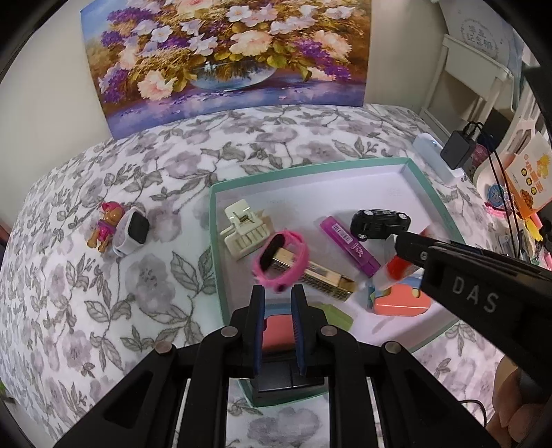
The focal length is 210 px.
Taking depth into account, the point at (320, 221) and the pink watch at (281, 260) are 7.6 cm apart.
Of the pink watch at (281, 260) and the point at (302, 57), the camera is farther from the point at (302, 57).
In camera coordinates, the floral cloth at (103, 310) has a depth of 18.8 cm.
The real-world distance between the toy pup at (105, 225) and the floral cloth at (103, 310) is approximately 10.7 cm.
Measured from the camera, the point at (137, 193) is 27.1 cm away.
